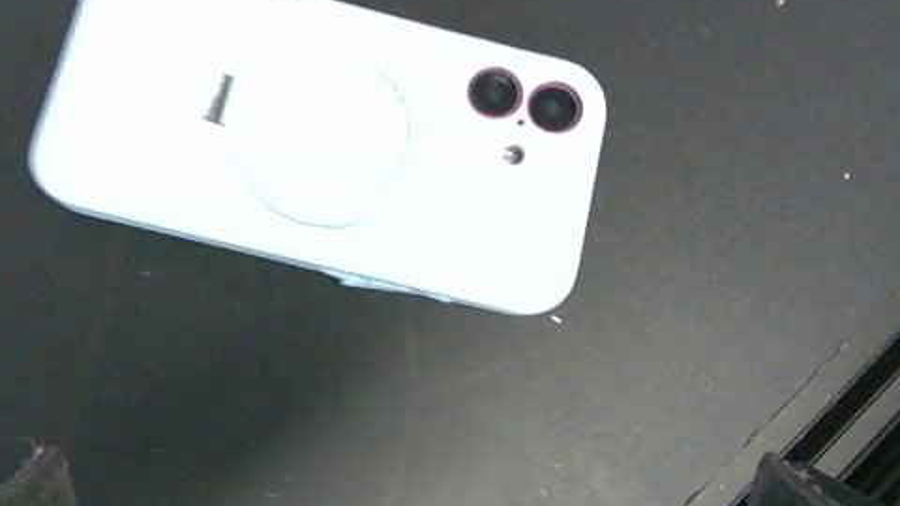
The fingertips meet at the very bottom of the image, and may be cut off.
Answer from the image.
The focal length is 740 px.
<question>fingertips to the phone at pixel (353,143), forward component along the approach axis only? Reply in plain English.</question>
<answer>To be level with the phone at pixel (353,143), the gripper must still advance 12.7 centimeters.</answer>
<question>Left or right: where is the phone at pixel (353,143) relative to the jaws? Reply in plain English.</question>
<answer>To center on the phone at pixel (353,143), the arm must translate left.</answer>
